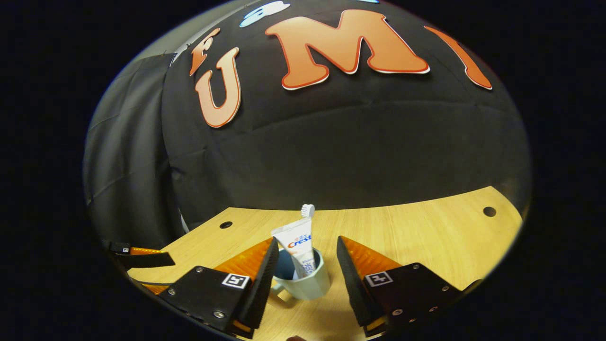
point [397, 159] camera range:
30 centimeters.
closest between point [244, 130] and point [317, 242]:
Point [317, 242].
distance between point [283, 174] and point [397, 159]:
31 centimeters.
point [347, 177] / point [216, 107] distance:
49 centimeters.
camera-to-point [296, 205] distance:
47 centimeters.
dist point [296, 205] to point [244, 130]:
31 centimeters.
